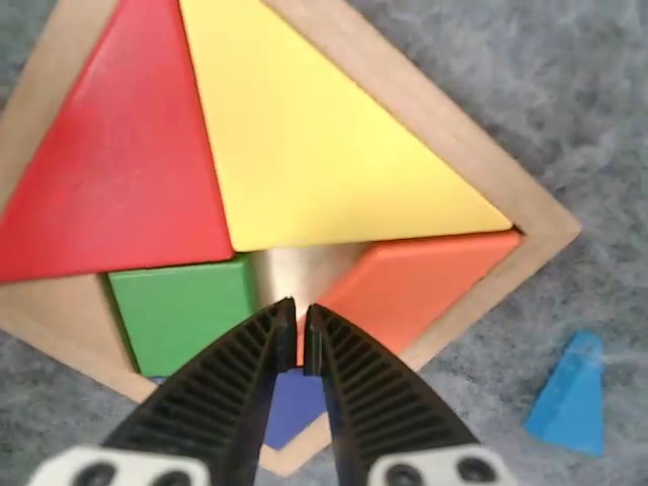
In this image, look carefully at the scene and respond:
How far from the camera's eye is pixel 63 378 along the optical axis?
0.479ft

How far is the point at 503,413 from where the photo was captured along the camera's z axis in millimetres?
151

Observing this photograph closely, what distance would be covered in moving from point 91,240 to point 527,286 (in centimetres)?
11.7

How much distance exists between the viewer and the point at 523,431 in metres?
0.15

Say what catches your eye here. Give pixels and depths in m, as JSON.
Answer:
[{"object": "blue triangle", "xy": [573, 395], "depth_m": 0.135}]

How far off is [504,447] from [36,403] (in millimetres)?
158

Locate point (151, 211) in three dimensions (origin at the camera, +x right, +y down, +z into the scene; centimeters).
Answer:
(-4.4, -0.8, 11.1)

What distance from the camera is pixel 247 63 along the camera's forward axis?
97 millimetres

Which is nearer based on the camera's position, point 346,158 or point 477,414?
point 346,158

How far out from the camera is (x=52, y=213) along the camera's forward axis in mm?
112

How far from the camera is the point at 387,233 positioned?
11.3 cm

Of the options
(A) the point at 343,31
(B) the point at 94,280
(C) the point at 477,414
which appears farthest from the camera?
(C) the point at 477,414

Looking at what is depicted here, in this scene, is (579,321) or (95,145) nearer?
(95,145)

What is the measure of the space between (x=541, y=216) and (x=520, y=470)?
0.339 ft

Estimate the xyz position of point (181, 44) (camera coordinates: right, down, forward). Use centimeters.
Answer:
(-3.2, -4.2, 9.6)

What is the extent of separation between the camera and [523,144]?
0.366 feet

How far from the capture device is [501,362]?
143mm

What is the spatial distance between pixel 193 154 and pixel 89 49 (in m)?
0.03
